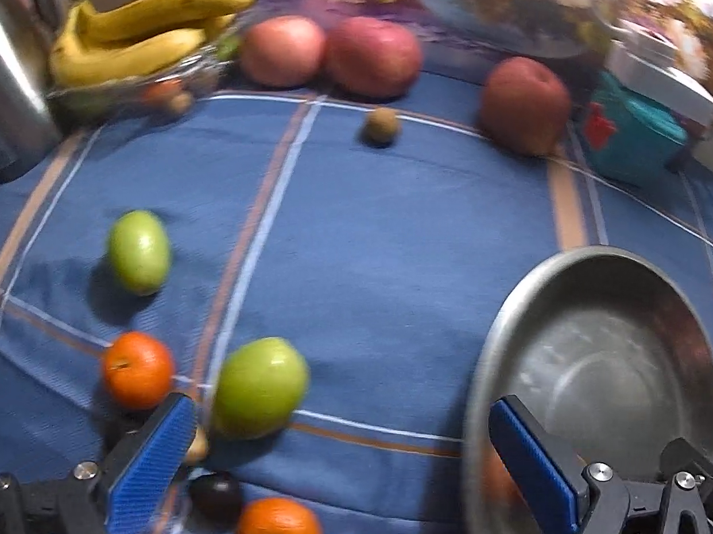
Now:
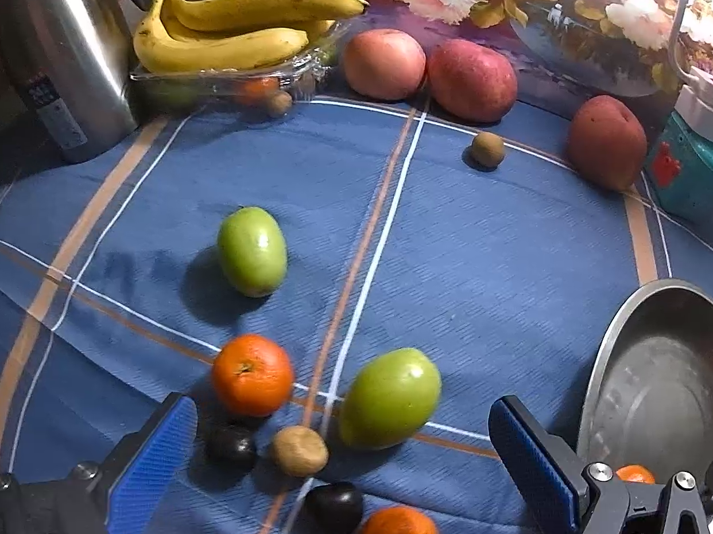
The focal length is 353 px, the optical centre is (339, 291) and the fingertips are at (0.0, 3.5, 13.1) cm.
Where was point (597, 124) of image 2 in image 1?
[507, 87]
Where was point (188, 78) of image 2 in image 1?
[98, 90]
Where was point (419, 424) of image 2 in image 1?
[286, 414]
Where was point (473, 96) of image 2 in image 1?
[370, 72]
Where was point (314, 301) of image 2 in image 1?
[197, 295]
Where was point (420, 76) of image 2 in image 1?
[318, 59]
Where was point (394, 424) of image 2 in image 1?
[254, 414]
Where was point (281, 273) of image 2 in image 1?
[163, 271]
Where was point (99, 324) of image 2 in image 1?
[25, 333]
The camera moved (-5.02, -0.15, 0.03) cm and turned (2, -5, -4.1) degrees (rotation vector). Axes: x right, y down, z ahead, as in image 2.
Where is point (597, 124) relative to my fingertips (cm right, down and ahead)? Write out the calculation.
Same point in image 1: (507, 87)
Lens distortion: too large to triangulate
Depth by eye: about 19.4 cm
Right of the camera: about 19.8 cm
Down from the camera: about -12.8 cm
From the fingertips = (right, down, depth) - fingertips = (19.8, -12.8, 19.4) - (0.0, 3.5, 13.1) = (19.8, -16.3, 6.3) cm
Between the fingers? no
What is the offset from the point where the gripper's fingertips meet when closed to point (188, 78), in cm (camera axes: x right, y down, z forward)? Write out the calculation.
Same point in image 1: (98, 90)
Lens distortion: too large to triangulate
Depth by eye: about 22.7 cm
Right of the camera: about -12.2 cm
Down from the camera: about -17.1 cm
From the fingertips = (right, down, depth) - fingertips = (-12.2, -17.1, 22.7) - (0.0, 3.5, 13.1) = (-12.2, -20.6, 9.6) cm
Between the fingers? no
